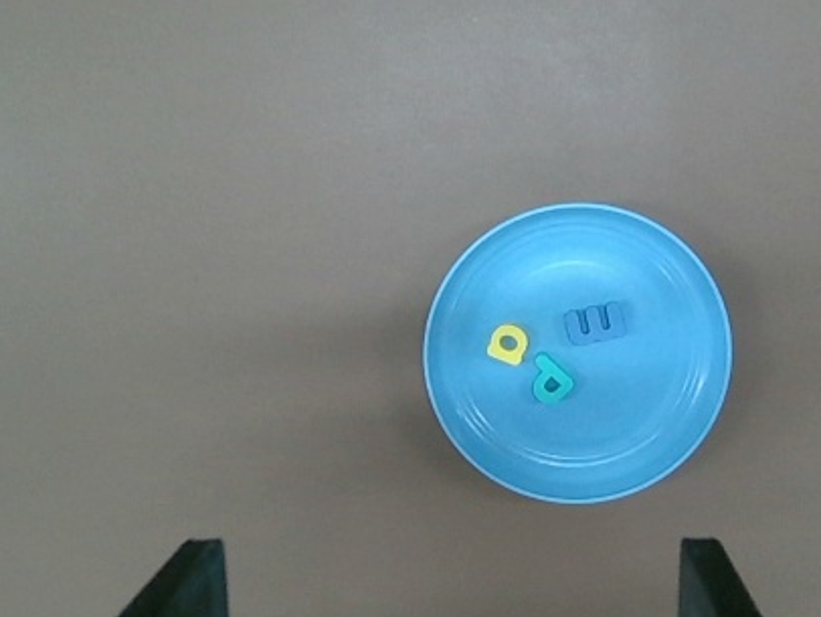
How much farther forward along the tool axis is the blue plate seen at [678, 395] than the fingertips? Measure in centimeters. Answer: Close to 34.8 cm.
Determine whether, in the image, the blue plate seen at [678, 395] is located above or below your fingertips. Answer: The blue plate seen at [678, 395] appears above the fingertips in the image.
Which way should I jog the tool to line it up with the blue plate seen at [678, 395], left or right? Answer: Right for the blue plate seen at [678, 395].
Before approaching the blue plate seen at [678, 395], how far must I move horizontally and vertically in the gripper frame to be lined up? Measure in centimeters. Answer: Go 12.5 cm to the right and 5.7 cm down.
